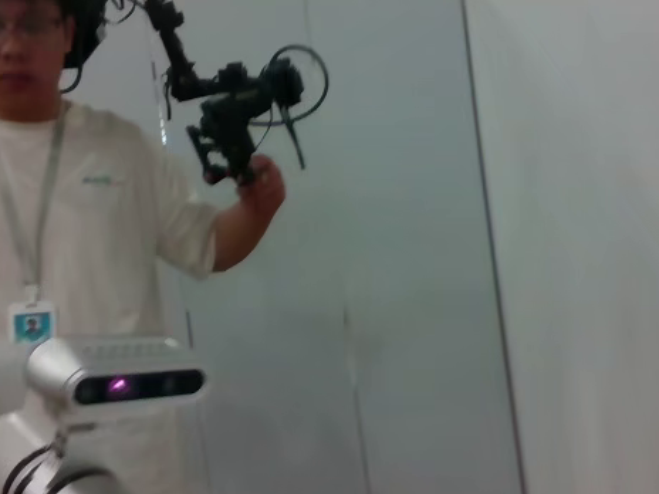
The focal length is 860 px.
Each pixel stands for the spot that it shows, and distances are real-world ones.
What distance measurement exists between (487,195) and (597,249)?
0.422m

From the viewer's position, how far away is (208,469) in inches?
65.73

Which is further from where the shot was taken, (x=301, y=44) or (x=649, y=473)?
(x=301, y=44)

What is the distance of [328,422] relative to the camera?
5.582 ft

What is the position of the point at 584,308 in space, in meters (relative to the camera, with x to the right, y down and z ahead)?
(0.414, 0.100, 1.387)

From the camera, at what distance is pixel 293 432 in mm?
1700

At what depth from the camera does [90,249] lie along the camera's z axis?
3.920 feet

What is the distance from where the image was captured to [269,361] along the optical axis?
1.690 meters

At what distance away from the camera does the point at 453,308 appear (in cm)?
170.6

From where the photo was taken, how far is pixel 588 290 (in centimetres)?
136.5

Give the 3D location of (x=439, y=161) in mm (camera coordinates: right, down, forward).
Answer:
(219, -171, 1705)

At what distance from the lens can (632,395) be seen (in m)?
1.273

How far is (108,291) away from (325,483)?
2.356ft

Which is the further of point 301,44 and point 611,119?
point 301,44

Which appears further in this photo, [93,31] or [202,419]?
[202,419]

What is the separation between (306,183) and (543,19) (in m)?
0.538

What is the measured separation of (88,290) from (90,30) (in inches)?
13.95

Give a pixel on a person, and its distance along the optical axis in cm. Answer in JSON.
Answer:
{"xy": [31, 269], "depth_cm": 116.3}
